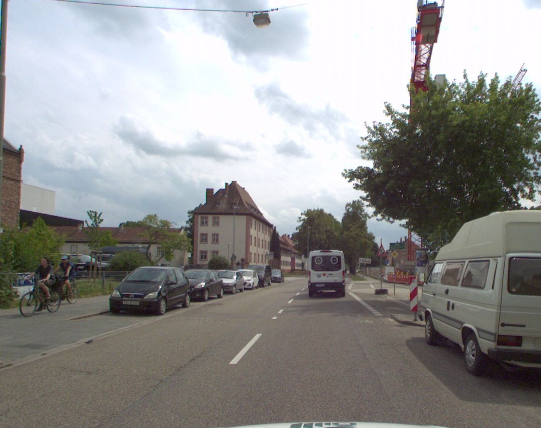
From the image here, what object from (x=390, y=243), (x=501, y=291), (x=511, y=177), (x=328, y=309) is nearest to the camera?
(x=501, y=291)

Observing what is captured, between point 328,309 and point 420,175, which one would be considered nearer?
point 328,309

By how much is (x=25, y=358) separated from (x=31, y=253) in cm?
1240

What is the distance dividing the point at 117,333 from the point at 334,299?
466 inches

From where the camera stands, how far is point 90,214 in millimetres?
25664

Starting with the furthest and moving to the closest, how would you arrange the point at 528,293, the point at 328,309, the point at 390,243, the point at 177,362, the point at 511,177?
the point at 390,243
the point at 511,177
the point at 328,309
the point at 177,362
the point at 528,293

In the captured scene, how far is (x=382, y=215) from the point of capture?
820 inches

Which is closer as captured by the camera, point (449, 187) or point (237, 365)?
point (237, 365)

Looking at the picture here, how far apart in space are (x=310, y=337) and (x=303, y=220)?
6970cm

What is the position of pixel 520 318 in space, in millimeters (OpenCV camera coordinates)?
(3310, 1350, 4950)

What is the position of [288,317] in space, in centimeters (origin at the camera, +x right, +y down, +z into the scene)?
(61, 322, 1262)

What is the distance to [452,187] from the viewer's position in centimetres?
1805

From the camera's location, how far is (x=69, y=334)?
387 inches

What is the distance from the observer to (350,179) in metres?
19.9

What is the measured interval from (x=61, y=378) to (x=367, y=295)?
63.7ft

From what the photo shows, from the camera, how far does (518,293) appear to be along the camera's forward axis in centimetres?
451

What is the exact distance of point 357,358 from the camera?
21.9 ft

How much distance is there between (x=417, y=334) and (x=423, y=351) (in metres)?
2.20

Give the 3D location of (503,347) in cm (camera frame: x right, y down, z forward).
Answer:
(311, 174, 498)

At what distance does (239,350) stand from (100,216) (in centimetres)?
2025

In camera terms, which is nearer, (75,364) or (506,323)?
(506,323)

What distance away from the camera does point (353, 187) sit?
66.3 feet

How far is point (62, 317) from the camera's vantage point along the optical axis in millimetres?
12419
